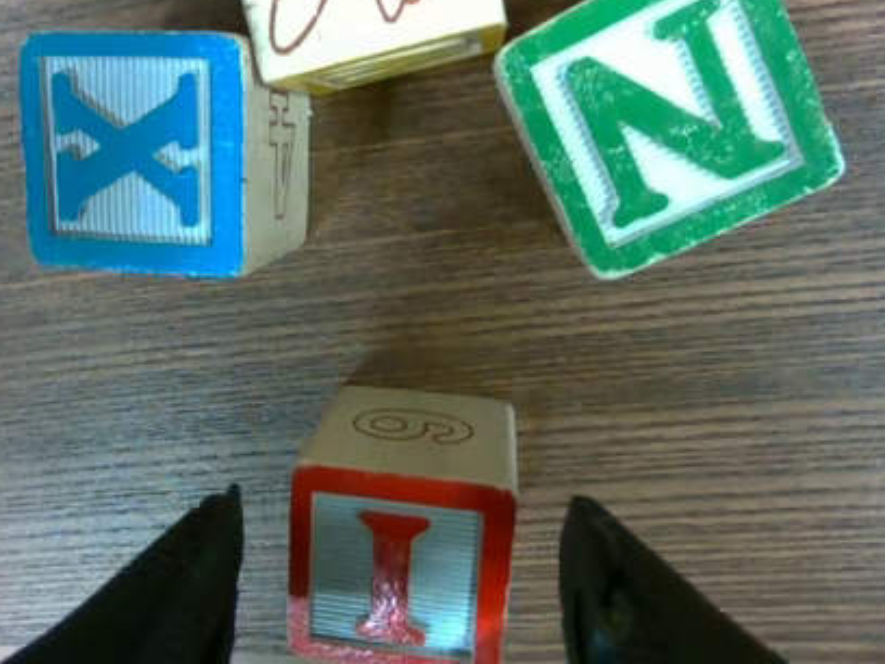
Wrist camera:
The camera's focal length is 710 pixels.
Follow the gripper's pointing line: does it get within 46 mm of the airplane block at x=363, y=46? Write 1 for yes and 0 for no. 0
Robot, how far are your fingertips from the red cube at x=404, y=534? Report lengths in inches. The red cube at x=404, y=534 sits 0.2 in from the gripper's fingertips.
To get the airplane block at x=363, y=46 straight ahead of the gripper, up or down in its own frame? For pointing at the airplane block at x=363, y=46, the required vertical shift in the tool frame is up.
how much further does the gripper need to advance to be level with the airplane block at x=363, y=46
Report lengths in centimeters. Along the gripper's pointing direction, the airplane block at x=363, y=46 lies ahead of the fingertips by 1.2 cm.
